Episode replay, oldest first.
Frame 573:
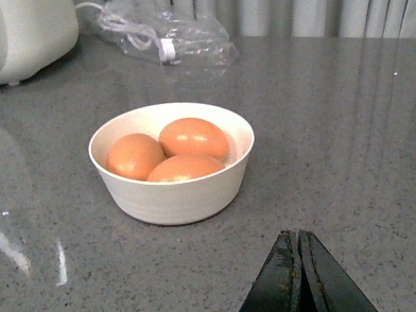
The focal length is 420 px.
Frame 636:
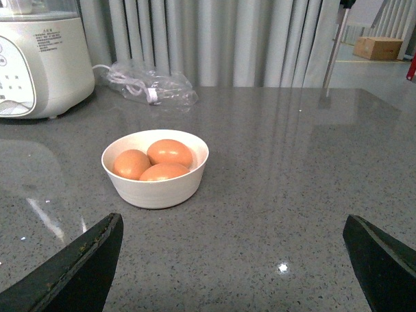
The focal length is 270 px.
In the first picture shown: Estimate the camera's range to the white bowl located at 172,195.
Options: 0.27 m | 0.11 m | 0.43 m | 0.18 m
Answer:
0.27 m
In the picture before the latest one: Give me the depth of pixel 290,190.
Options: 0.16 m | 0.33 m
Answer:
0.33 m
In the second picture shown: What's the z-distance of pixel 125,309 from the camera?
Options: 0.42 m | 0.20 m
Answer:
0.20 m
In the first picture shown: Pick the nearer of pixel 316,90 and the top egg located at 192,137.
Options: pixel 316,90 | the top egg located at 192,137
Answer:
the top egg located at 192,137
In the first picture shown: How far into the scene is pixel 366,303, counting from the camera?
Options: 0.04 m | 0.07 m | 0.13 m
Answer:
0.07 m
